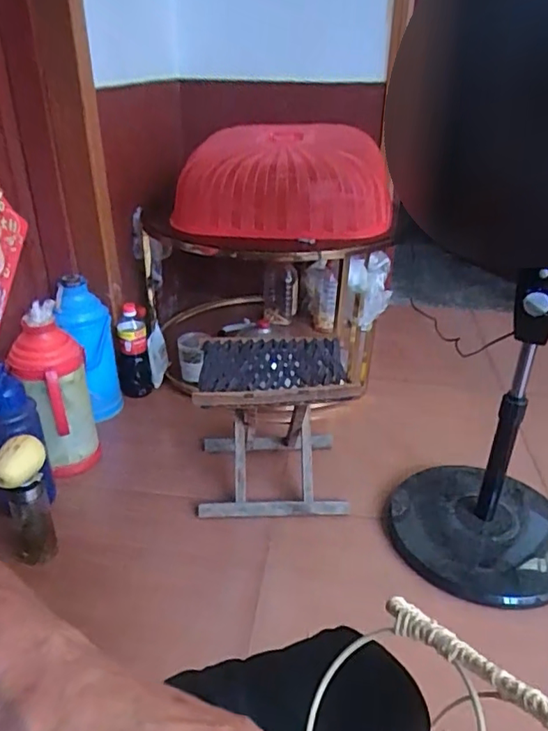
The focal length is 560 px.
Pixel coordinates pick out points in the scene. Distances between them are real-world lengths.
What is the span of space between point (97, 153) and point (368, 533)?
995mm

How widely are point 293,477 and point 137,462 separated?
15.06 inches

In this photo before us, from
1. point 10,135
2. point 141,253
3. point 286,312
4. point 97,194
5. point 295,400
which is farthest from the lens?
point 286,312

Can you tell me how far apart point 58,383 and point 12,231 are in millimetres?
350

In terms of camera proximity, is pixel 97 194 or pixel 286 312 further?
pixel 286 312

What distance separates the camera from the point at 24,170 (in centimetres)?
117.8

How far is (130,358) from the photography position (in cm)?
144.7

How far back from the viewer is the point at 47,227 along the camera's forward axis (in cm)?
125.9

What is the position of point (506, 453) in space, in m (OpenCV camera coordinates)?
(0.445, 0.167, 1.062)

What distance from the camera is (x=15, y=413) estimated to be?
102.6 centimetres

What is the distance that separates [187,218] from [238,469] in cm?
64.6

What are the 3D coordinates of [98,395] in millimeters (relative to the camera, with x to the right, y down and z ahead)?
(-428, 72, 1356)

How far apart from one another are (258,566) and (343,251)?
0.710m

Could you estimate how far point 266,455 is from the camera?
1.305 metres

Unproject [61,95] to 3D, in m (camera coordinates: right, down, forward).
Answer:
(-0.421, -0.535, 1.098)

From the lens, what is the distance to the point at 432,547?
1.123 meters

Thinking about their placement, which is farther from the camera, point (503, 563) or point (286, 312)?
point (286, 312)

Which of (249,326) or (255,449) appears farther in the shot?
(249,326)

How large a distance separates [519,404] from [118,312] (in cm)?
94.9

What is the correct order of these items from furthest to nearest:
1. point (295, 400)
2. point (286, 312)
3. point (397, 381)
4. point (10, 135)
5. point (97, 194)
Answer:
point (286, 312) → point (397, 381) → point (97, 194) → point (10, 135) → point (295, 400)

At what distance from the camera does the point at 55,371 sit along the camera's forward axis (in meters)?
1.101

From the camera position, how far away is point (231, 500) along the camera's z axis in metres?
1.157

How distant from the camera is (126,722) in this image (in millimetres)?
184
